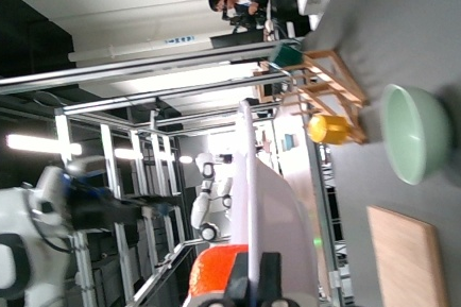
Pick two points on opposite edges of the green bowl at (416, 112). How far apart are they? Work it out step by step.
Real size ≈ 12.3 cm
Edges: (416, 87), (416, 183)
Apparent size = 183 − 87 = 96 px
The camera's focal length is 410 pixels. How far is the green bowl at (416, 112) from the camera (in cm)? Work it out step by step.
Depth = focal length × real size ÷ apparent size = 410 × 12.3 ÷ 96 = 52.5 cm
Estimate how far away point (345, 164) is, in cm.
119.8
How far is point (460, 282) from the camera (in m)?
0.567
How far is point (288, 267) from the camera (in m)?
0.164
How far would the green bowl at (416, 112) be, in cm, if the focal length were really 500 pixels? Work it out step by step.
Depth = focal length × real size ÷ apparent size = 500 × 12.3 ÷ 96 = 64.1 cm
